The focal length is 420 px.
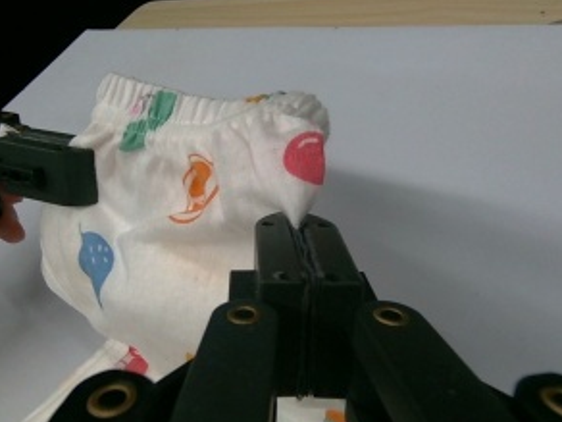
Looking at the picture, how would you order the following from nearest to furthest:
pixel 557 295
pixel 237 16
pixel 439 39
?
pixel 557 295
pixel 439 39
pixel 237 16

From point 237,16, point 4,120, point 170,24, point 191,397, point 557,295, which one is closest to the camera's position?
point 191,397

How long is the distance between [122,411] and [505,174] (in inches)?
7.69

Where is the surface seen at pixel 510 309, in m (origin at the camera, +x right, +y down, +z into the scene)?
(0.085, 0.037, 0.162)

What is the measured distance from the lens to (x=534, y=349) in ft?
0.495

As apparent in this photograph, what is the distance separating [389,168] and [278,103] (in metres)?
0.116

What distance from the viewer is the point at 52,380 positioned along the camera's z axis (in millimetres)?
216

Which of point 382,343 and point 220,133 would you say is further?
point 220,133

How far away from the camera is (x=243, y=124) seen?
0.124 meters

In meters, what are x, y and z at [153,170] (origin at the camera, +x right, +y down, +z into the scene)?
(-0.045, -0.014, 0.144)

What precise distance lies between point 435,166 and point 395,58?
0.329 feet

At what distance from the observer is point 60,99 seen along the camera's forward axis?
1.486ft

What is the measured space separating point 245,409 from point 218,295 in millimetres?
73

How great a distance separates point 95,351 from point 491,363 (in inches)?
7.33

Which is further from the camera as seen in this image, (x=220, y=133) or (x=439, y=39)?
(x=439, y=39)

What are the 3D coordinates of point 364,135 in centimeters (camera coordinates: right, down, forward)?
(4.8, -4.3, 24.5)

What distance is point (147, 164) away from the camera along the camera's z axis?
0.146 metres

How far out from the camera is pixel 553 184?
7.34 inches

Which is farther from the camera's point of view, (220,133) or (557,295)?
(557,295)

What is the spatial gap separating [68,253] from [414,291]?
14.4 cm

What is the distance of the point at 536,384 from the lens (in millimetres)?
58

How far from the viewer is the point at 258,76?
328 mm

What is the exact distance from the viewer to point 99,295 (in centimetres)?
15.6
